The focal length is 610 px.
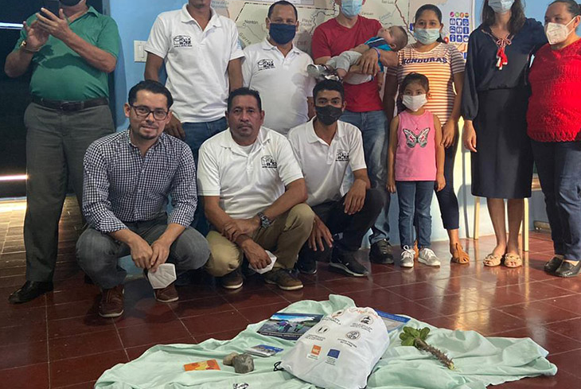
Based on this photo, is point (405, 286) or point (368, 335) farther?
point (405, 286)

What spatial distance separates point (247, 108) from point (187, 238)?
708mm

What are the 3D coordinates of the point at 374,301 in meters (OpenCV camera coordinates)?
(0.39, 0.50, 2.87)

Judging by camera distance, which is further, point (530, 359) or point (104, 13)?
point (104, 13)

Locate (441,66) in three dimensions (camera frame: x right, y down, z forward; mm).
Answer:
(902, -766, 3596)

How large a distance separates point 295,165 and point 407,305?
35.7 inches

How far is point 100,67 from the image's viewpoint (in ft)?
10.0

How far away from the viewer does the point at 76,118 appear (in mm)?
3073

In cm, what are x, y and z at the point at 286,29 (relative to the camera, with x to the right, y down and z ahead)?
(-2, -94, 345)

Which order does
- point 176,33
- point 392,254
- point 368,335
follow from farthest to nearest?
1. point 392,254
2. point 176,33
3. point 368,335

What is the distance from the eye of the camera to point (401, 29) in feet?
12.3

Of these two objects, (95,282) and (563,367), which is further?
(95,282)

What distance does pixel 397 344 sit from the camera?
7.28 ft

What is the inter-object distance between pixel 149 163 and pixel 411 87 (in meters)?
1.56

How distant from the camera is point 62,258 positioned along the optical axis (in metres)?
4.18

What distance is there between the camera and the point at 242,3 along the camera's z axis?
373cm

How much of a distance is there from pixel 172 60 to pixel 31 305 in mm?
1436

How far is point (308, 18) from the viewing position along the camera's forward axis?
12.9ft

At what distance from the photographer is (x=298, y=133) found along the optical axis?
3.39 m

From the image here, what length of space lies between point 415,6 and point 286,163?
178 centimetres

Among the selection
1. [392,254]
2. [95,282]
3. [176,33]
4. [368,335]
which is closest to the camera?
[368,335]

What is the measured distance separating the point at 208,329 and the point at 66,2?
178 cm

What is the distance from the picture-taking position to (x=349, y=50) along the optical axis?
3.55 metres
